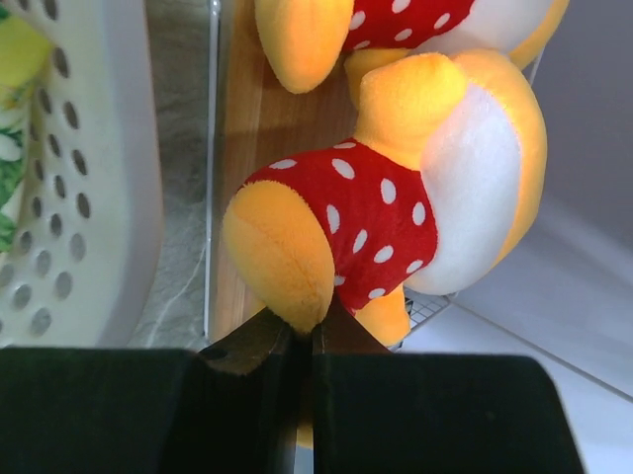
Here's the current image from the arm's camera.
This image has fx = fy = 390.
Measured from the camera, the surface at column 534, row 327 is 39 cm away.
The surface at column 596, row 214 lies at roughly 33 cm from the camera.
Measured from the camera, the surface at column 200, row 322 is 24 cm away.
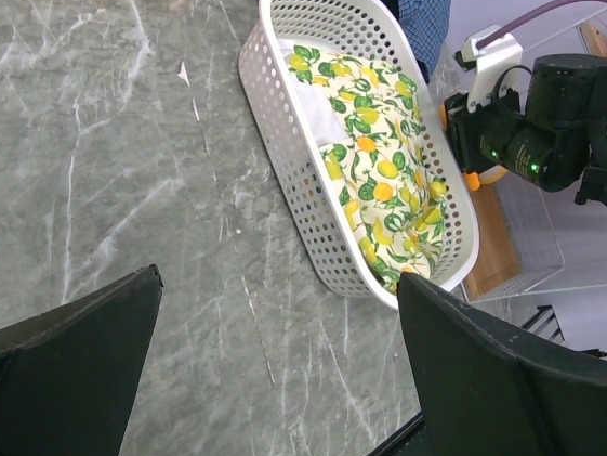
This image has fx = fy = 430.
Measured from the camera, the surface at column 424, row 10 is 64 cm away.
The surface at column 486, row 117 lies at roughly 47 cm from the camera.
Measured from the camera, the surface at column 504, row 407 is 7 cm away.
